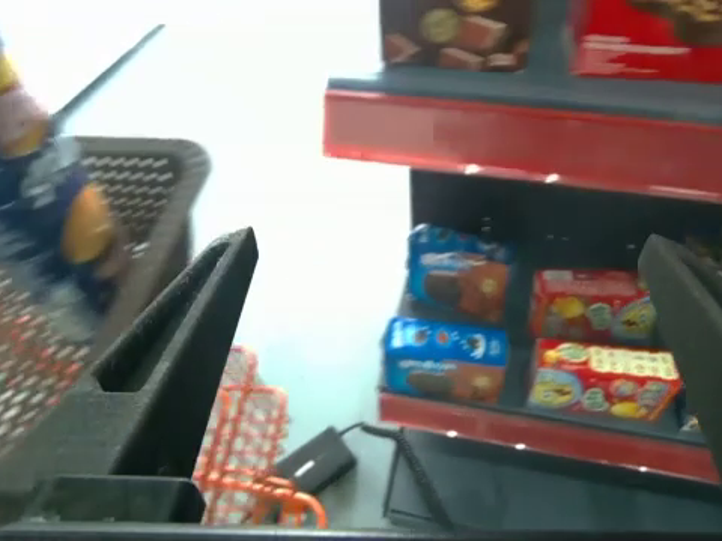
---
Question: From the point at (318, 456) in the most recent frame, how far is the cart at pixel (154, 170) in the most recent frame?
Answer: 86.2 centimeters

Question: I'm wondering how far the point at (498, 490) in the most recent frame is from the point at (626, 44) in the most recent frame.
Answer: 82.0 centimeters

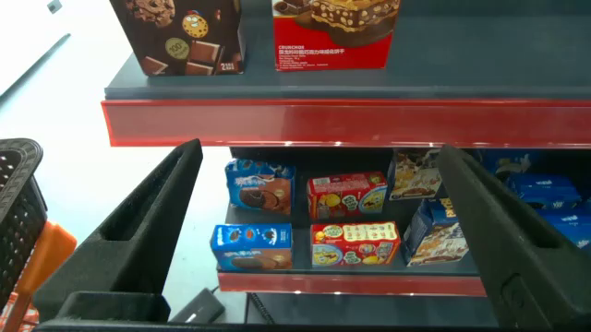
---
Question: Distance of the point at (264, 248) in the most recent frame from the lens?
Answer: 51.0 centimeters

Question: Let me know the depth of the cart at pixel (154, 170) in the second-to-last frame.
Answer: 37.3 centimeters

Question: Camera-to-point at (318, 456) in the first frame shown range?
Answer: 108.6 centimeters

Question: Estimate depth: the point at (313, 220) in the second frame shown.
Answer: 63.5 centimeters

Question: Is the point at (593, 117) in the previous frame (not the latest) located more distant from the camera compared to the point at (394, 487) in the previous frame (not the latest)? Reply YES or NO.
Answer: NO

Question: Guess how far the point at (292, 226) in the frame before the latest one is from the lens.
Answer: 158.1 centimeters

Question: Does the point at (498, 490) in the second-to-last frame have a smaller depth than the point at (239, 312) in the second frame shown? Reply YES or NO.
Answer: YES

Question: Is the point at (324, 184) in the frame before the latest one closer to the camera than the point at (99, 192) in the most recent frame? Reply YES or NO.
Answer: NO

